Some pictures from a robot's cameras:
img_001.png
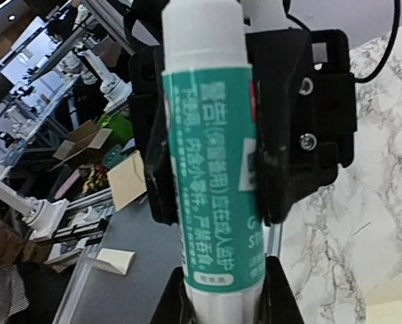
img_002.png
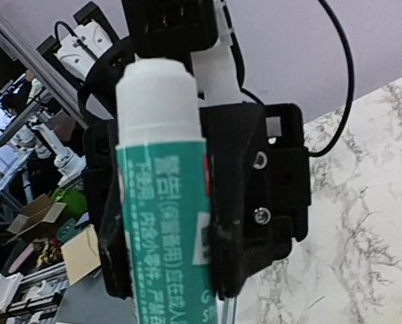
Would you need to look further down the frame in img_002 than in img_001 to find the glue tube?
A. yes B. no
A

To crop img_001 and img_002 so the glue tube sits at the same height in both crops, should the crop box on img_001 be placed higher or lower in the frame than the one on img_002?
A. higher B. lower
A

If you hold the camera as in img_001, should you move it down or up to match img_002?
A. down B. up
B

